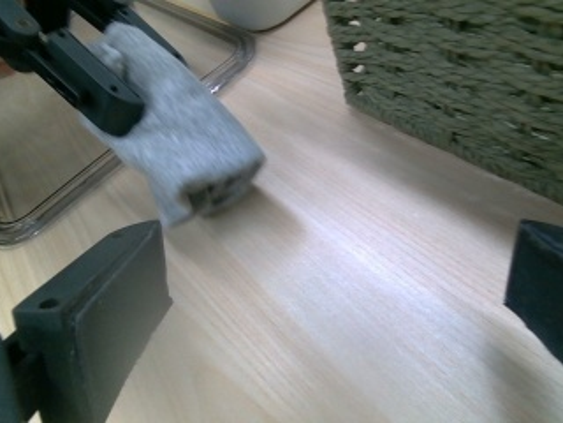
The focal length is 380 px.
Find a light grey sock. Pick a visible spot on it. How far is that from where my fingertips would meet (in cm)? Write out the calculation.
Where the fingertips would meet: pixel (331, 239), depth ~ 11.2 cm
Light grey sock: pixel (189, 147), depth ~ 14.5 cm
Forward = object depth - fingertip depth = 14.5 - 11.2 = 3.3 cm
Right of the fingertips ~ -5.1 cm
Down from the fingertips ~ -3.3 cm
Distance = sqrt(forward**2 + right**2 + down**2) = sqrt(3.3**2 + (-5.1)**2 + (-3.3)**2) = 6.9 cm
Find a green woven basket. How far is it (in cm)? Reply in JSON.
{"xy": [528, 83], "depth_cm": 11.1}
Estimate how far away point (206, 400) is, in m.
0.132
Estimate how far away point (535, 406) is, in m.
0.103
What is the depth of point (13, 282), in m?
0.196
